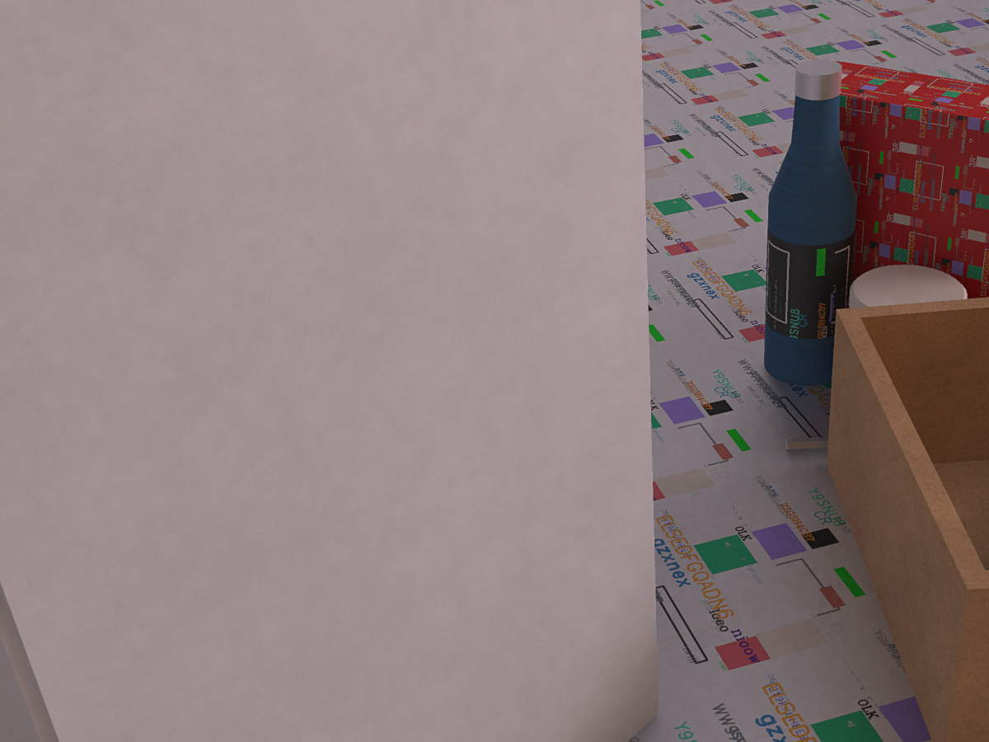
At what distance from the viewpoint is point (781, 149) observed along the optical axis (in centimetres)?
133.7

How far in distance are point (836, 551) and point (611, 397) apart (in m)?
0.30

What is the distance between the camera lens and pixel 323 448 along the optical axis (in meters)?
0.47

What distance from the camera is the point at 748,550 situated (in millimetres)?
829

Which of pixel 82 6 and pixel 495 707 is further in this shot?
pixel 495 707

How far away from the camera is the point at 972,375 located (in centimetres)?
84.6

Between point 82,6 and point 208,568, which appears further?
point 208,568

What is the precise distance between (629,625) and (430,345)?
0.24 m

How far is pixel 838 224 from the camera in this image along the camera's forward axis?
910mm

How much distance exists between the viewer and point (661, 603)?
795mm

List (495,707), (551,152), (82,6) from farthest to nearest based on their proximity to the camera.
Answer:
(495,707) > (551,152) > (82,6)

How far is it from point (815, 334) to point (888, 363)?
0.12 m

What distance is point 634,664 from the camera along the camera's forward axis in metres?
0.69

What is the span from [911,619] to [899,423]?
0.10 metres

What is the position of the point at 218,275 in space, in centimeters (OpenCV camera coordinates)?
(-8.5, -3.0, 41.4)

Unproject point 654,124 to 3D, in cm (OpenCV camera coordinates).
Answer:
(17.0, -26.1, 141.8)

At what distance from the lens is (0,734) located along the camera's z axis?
469mm

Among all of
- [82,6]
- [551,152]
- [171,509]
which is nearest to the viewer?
[82,6]

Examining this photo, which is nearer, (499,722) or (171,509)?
(171,509)

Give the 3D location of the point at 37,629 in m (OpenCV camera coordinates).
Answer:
(-0.140, 0.079, 0.409)

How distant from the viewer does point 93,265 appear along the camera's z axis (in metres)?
0.38

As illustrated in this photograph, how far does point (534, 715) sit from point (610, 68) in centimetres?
30.4

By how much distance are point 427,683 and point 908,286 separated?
0.49 meters
